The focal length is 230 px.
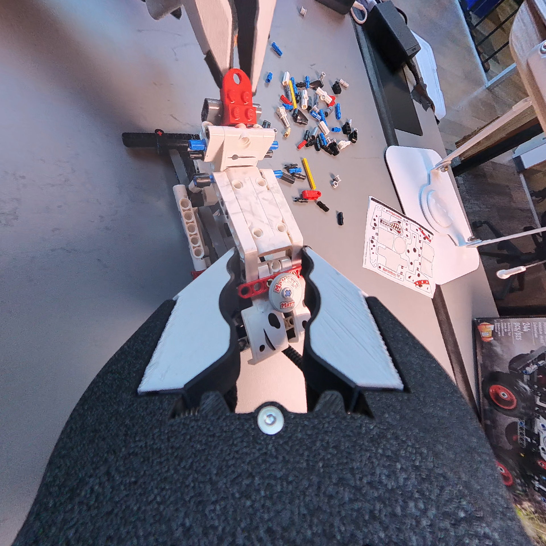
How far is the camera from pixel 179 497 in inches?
1.62

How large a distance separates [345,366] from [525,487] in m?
0.391

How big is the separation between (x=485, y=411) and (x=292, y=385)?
0.985ft

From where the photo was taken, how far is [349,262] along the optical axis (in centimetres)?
27.4

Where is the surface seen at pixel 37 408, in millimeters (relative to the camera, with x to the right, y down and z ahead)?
(-141, 81, 138)

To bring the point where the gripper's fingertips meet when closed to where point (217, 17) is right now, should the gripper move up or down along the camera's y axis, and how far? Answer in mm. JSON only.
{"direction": "up", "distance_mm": 105}

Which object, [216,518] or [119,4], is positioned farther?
[119,4]

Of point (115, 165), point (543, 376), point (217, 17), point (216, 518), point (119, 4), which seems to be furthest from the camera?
point (543, 376)

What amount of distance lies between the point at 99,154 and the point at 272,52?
25.7 cm

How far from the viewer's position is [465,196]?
1.959 metres

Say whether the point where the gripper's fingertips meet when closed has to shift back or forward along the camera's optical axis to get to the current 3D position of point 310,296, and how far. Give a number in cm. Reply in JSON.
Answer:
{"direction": "back", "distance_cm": 4.7}

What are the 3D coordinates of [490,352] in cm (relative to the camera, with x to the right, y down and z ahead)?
(30.9, 11.3, 32.6)

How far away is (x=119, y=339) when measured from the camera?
162 millimetres

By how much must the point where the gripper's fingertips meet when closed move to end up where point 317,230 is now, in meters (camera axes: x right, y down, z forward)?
(0.051, -0.035, 0.110)

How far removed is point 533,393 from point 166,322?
42.5 cm

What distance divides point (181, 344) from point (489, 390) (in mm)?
428

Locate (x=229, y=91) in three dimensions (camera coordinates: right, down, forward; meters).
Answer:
(-0.023, -0.095, 0.120)

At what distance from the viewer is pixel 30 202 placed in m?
0.157

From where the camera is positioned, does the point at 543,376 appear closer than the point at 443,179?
Yes

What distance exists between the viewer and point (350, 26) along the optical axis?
15.23 inches

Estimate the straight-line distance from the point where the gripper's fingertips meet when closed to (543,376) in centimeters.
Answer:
37.5

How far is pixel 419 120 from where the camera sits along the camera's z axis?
0.425m

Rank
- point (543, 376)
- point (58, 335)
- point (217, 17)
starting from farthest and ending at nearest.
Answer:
point (543, 376), point (58, 335), point (217, 17)

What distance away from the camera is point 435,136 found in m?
0.438

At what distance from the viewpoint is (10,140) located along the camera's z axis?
0.521 feet

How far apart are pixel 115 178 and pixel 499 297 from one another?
248.6cm

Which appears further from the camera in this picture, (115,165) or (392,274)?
(392,274)
